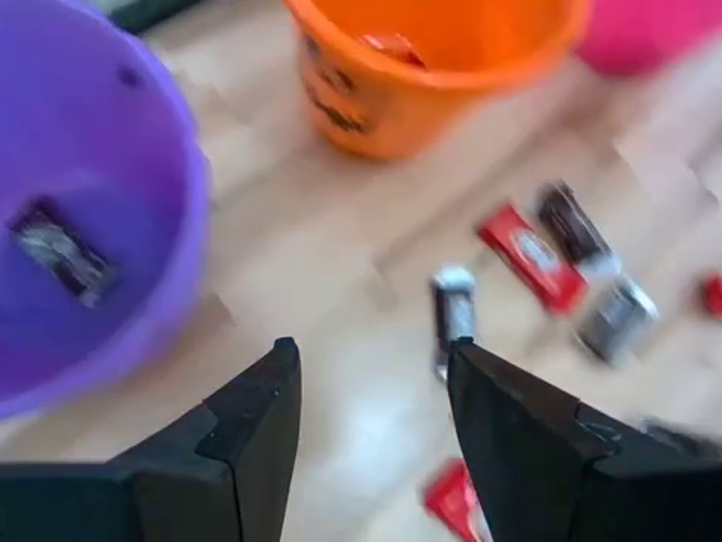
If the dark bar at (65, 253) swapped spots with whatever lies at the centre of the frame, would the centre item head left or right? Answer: Left.
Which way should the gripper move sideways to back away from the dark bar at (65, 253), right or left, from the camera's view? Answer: Right.
